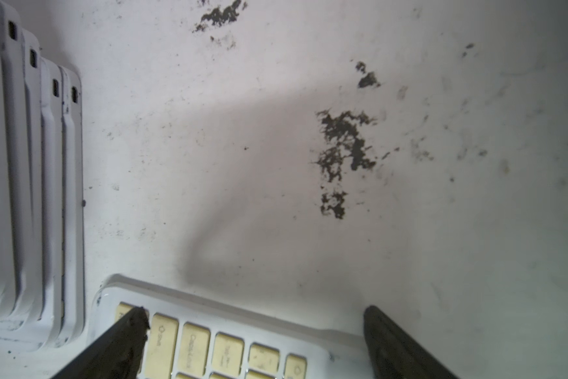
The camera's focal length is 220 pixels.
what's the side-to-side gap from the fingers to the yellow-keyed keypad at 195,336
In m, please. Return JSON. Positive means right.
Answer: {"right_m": -0.030}
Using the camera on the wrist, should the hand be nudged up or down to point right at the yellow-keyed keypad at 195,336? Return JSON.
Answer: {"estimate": "down"}
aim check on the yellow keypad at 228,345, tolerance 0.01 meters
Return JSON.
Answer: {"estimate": false}
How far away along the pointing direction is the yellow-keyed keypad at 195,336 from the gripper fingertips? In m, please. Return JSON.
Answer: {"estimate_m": 0.007}
